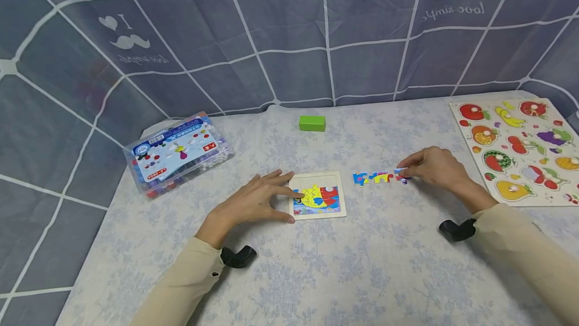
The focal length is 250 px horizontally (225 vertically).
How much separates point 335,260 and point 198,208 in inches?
11.64

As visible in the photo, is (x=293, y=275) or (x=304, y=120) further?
(x=304, y=120)

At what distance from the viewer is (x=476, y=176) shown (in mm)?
477

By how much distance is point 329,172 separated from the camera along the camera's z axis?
0.54 metres

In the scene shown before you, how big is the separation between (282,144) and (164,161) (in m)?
0.26

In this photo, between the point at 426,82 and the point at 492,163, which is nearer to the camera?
the point at 492,163

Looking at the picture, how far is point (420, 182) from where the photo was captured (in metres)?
0.49

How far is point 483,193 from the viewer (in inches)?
14.07

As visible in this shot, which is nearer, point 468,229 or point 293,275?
point 468,229

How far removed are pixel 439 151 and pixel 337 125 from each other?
0.811 feet

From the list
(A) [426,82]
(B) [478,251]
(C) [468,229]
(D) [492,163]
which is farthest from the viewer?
(A) [426,82]

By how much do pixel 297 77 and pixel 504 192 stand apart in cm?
49.7

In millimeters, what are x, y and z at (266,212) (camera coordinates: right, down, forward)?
(-39, 96, 447)

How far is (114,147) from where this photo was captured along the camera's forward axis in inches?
22.68

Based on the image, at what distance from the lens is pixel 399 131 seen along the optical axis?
1.869 feet

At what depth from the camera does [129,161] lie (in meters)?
0.59

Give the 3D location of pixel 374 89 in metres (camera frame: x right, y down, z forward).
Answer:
(0.214, -0.205, 0.612)

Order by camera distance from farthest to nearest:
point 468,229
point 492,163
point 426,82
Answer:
point 426,82 > point 492,163 > point 468,229

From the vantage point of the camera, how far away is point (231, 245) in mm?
475

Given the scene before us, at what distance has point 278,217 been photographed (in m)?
0.47

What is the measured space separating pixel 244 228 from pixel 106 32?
0.50 m

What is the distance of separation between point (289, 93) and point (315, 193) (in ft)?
0.99

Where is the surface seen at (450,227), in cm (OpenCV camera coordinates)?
(26.4, 11.7, 40.2)
